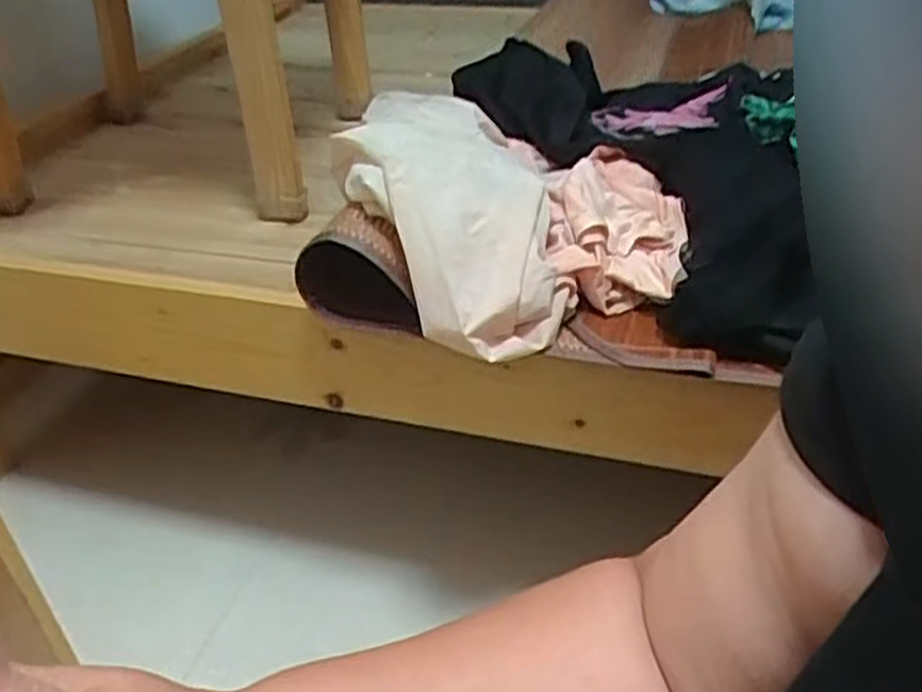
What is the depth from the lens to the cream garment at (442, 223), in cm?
79.5
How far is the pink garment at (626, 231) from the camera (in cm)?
82.2
